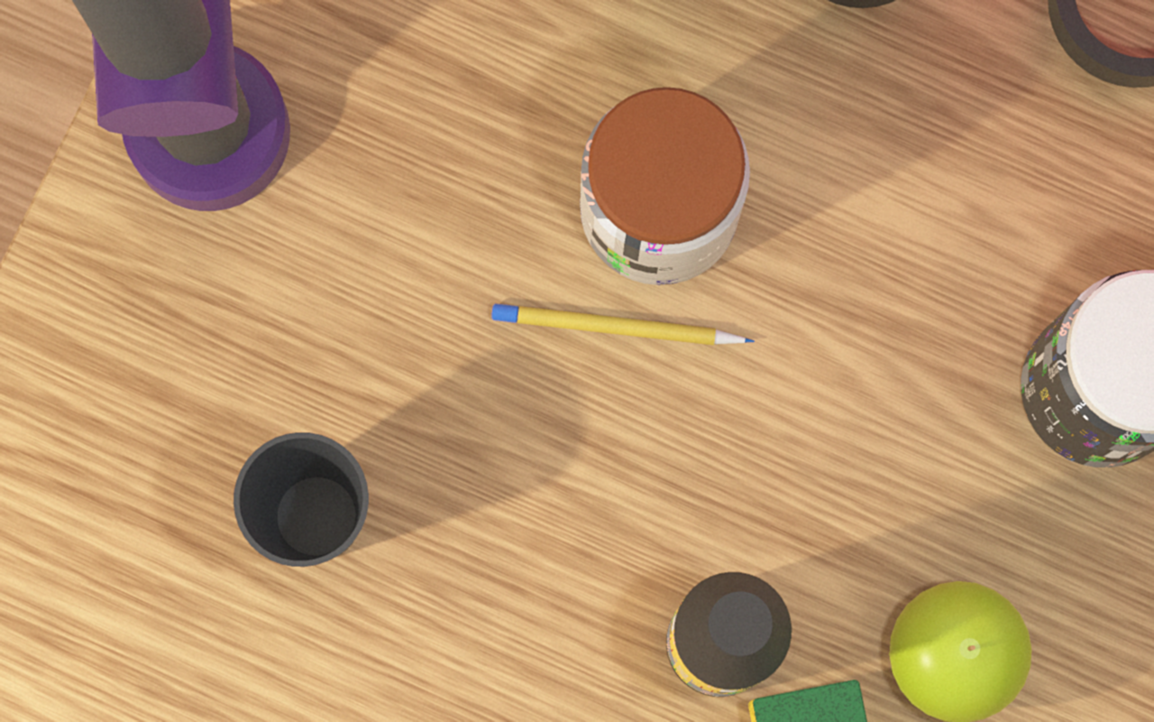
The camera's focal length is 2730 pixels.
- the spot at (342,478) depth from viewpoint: 1.44 m
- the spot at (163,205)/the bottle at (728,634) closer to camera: the bottle at (728,634)
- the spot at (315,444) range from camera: 1.39 m
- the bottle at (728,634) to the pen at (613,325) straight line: 0.25 m
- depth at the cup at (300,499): 1.46 m
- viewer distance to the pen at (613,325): 1.47 m
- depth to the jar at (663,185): 1.38 m
